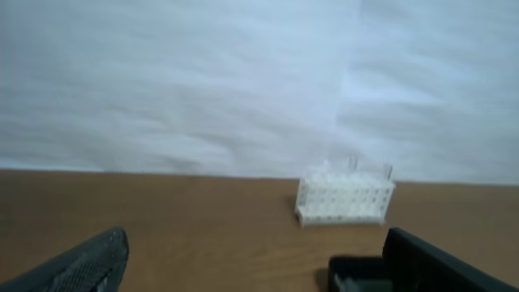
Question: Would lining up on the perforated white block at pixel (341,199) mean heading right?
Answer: Yes

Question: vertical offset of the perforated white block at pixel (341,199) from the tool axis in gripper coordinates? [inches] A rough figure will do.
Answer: down 10

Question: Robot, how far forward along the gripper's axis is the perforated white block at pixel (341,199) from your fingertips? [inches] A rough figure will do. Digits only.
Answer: 14

